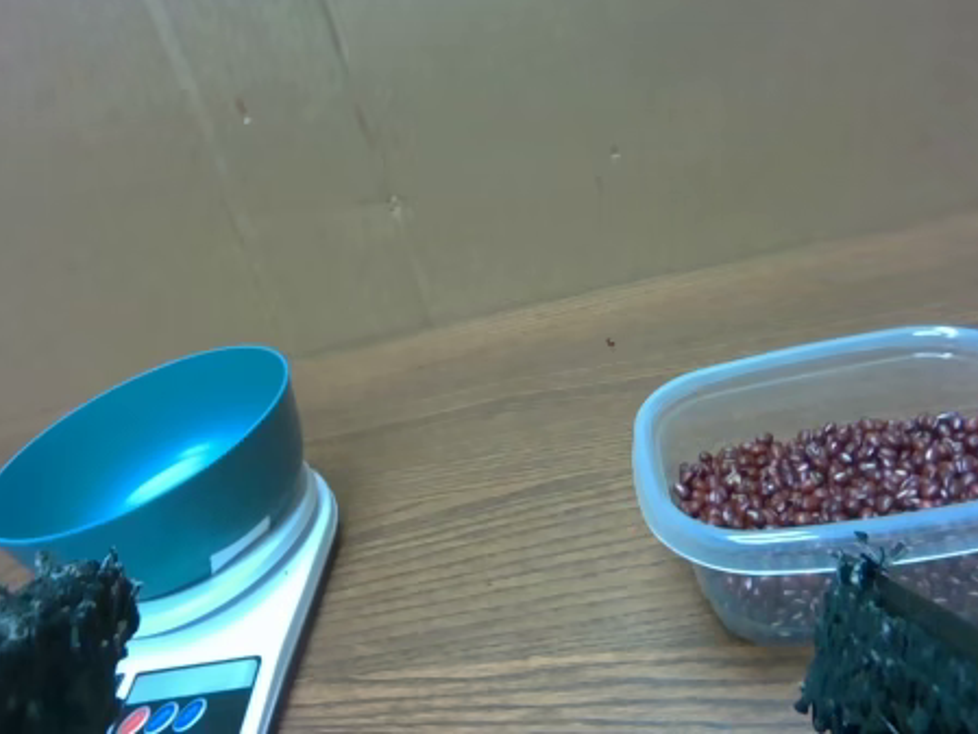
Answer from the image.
Operator: Which half of the picture would contain the blue bowl seen at (123, 471), right or left, after a flip that keeps the left and right edges where they are? Format: JSON
Robot: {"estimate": "left"}
Operator: If a spotlight crossed the photo starting at the left edge, would it light the blue bowl seen at (123, 471) after or before lighting the centre? Format: JSON
Robot: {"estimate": "before"}
Operator: Would the test x < width / 2 evaluate to true for the scale seen at (205, 676)? Format: JSON
Robot: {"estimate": "yes"}
